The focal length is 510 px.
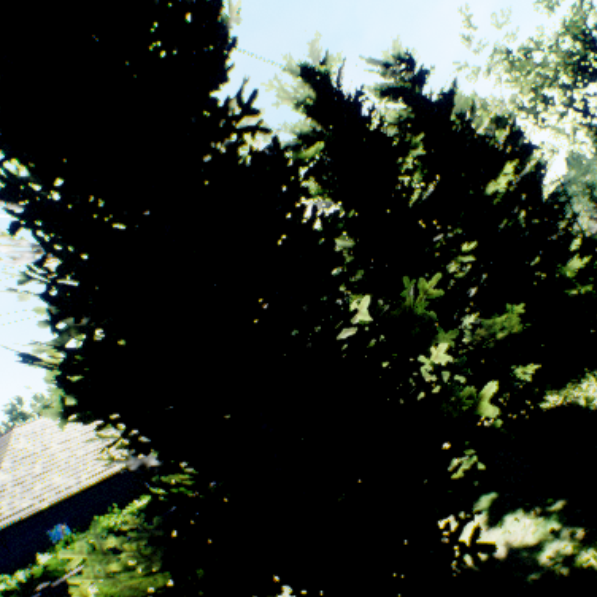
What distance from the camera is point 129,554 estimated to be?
5928 millimetres

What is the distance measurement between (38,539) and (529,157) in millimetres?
28311

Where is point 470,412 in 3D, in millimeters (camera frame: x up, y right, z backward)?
(-1306, 1995, -5494)

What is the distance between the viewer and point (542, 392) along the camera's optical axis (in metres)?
9.87

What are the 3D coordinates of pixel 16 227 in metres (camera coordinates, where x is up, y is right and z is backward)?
(0.58, -2.44, -4.96)

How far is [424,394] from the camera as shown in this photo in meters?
6.51

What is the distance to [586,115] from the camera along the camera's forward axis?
40.4m

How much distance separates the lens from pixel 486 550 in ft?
12.8

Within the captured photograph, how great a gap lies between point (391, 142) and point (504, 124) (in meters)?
17.0

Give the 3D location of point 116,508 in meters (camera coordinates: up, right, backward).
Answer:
(-9.59, -8.00, -23.08)

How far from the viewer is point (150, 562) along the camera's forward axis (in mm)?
5701

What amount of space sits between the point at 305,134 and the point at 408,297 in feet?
21.4

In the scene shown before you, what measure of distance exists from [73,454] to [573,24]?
135 feet

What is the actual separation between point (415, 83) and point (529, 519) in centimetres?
1317

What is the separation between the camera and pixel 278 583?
580 centimetres

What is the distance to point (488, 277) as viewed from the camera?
14305 mm

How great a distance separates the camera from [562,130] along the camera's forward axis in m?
43.8
